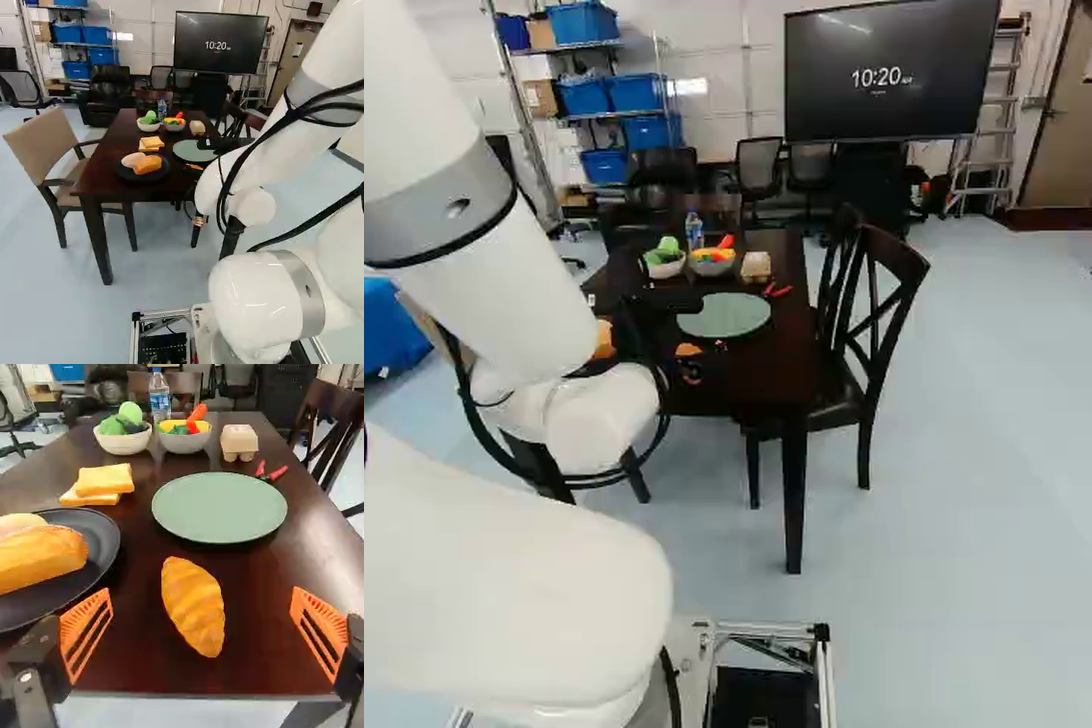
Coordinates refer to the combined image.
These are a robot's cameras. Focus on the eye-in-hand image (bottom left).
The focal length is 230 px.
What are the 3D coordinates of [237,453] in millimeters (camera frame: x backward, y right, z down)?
(-620, 153, -253)

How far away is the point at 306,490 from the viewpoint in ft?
1.623

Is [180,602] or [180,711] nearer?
[180,602]

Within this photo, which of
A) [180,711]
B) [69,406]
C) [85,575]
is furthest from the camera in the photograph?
[69,406]

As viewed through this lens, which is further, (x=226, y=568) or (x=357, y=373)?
(x=357, y=373)

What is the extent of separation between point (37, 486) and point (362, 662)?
673 mm

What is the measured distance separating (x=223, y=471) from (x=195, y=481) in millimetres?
112

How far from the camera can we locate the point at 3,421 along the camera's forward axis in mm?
2518

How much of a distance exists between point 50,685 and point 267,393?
3.362 m

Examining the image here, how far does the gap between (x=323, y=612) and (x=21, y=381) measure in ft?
16.442

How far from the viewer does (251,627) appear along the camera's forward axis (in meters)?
0.257

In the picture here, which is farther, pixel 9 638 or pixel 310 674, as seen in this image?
pixel 9 638

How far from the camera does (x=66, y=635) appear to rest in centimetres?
13.2

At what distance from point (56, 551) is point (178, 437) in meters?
0.469

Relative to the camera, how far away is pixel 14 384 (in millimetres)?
3758

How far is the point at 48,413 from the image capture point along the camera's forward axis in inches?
146.96

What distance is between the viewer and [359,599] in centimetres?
27.3

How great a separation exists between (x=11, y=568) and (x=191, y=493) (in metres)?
0.335

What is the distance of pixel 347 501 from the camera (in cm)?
177.9

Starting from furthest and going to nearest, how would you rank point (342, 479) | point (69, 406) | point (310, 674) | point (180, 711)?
point (69, 406), point (342, 479), point (180, 711), point (310, 674)

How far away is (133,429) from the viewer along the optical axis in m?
0.658

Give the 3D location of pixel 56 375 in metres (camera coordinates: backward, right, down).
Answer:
(-3.170, -1.669, -2.278)

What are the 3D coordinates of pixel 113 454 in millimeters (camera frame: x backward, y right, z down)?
(-721, -206, -278)
